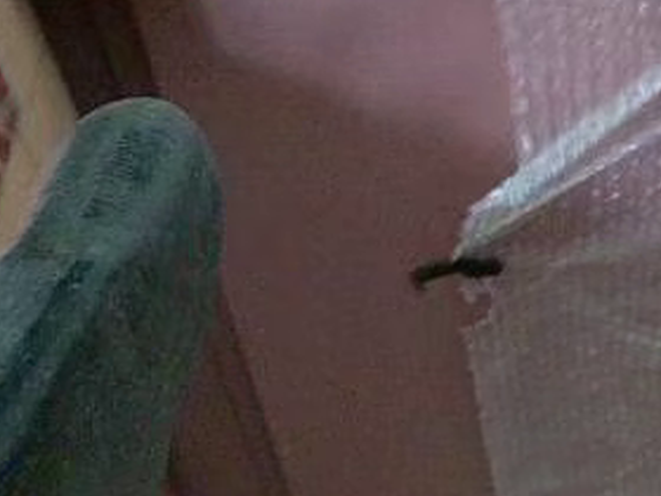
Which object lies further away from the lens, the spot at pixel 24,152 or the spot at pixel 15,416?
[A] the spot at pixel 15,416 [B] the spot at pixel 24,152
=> [B]
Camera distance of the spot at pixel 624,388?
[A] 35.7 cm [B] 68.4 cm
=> [B]
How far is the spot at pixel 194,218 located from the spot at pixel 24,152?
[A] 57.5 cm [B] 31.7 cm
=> [B]
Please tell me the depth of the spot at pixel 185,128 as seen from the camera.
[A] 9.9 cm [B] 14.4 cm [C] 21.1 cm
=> [A]
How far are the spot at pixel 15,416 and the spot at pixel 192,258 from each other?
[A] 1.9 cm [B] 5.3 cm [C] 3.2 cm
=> [C]
